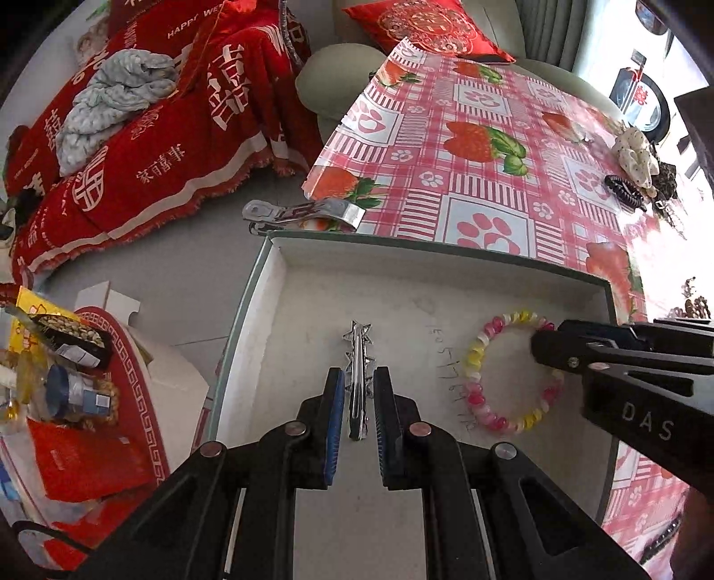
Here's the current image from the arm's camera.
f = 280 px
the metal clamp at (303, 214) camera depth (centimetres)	20
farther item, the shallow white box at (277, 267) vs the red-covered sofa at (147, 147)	red-covered sofa
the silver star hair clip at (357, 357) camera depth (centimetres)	14
